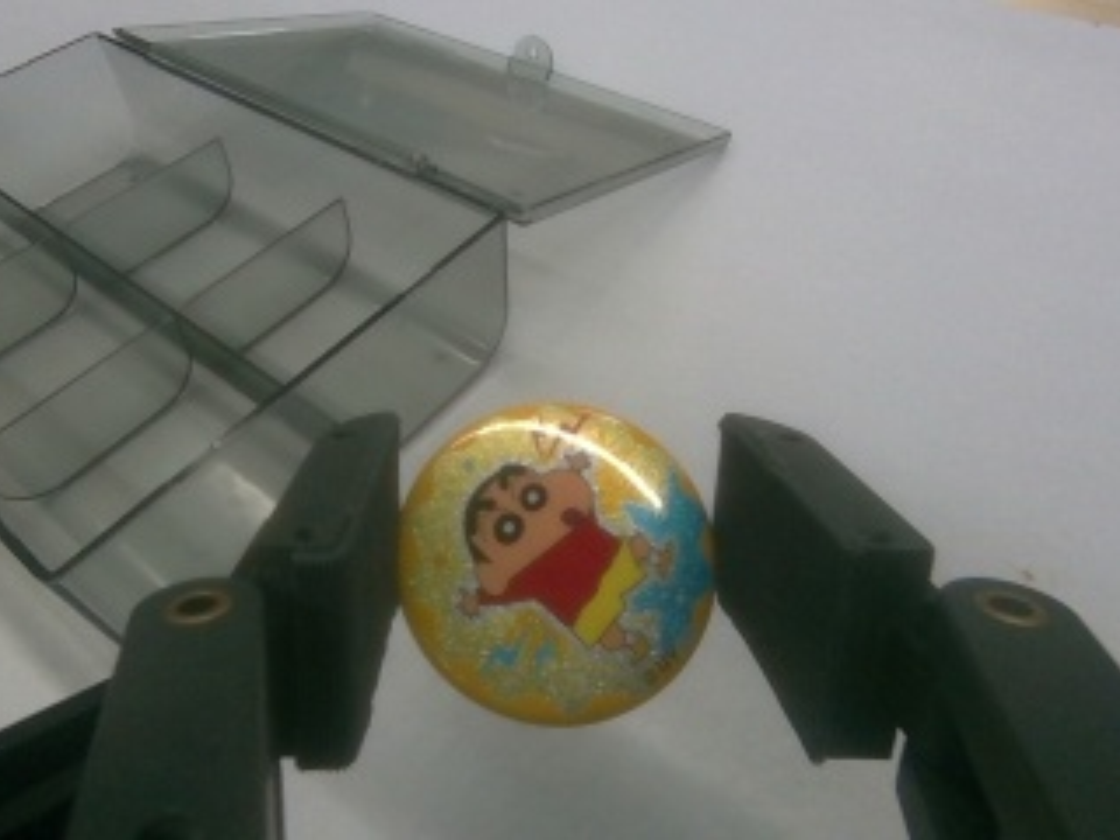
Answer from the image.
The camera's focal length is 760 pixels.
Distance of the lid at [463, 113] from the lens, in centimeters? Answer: about 29.6 centimeters
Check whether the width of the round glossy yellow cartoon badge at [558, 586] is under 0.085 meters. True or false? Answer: true
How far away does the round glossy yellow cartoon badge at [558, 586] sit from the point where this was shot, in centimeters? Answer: about 8.6 centimeters
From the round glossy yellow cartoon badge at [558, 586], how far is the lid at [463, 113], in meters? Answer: about 0.252 meters
